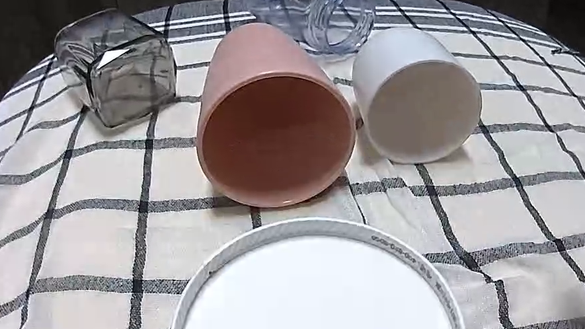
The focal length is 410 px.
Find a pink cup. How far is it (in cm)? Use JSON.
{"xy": [274, 126], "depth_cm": 21.1}
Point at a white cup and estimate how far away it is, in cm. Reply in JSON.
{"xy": [419, 101], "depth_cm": 20.9}
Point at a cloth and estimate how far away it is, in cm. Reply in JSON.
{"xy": [573, 241], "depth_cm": 19.5}
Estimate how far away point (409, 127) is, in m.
0.219
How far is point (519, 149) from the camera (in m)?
0.250
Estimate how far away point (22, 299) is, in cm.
15.9
